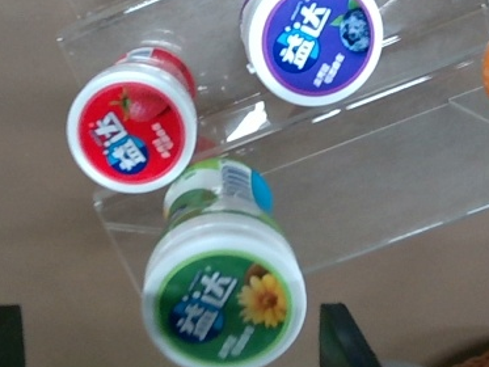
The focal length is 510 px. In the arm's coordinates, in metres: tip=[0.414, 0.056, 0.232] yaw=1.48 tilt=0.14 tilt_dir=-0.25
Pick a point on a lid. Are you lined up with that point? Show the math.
Lid: pixel (224, 294)
Where the gripper would land: (178, 291)
Offset right in the image ≈ 0.015 m
Offset up in the image ≈ -0.001 m
Image right, in the arm's axes = (cos(yaw), sin(yaw)) = (cos(1.48), sin(1.48)) = (0.091, 0.996)
Image up, in the arm's axes = (-sin(yaw), cos(yaw)) = (-0.996, 0.091)
Move = offset right * image right + offset up * image up = 0.015 * (0.091, 0.996) + (-0.001) * (-0.996, 0.091) = (0.002, 0.015) m
Goal = tip + move = (0.414, 0.056) + (0.002, 0.015) = (0.416, 0.071) m
Distance to move = sqrt(0.002^2 + 0.015^2) = 0.015 m
Lined up (within 0.02 m)? 0.015 < 0.02, so yes
